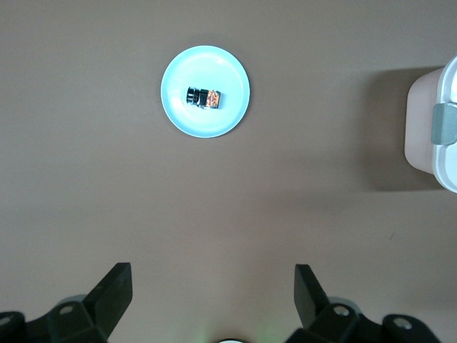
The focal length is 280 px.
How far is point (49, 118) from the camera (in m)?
0.615
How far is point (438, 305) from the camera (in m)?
0.655
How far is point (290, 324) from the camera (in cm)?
68.2
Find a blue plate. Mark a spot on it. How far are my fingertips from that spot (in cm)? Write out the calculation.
Where the fingertips would meet: at (213, 279), depth: about 16.4 cm
Blue plate: at (203, 67), depth: about 57.3 cm
Forward = object depth - fingertip depth = 57.3 - 16.4 = 40.9 cm
Right of the fingertips: about -4.5 cm
Down from the fingertips: about -28.4 cm
Total distance = sqrt(forward^2 + right^2 + down^2) = sqrt(40.9^2 + (-4.5)^2 + (-28.4)^2) = 50.0 cm
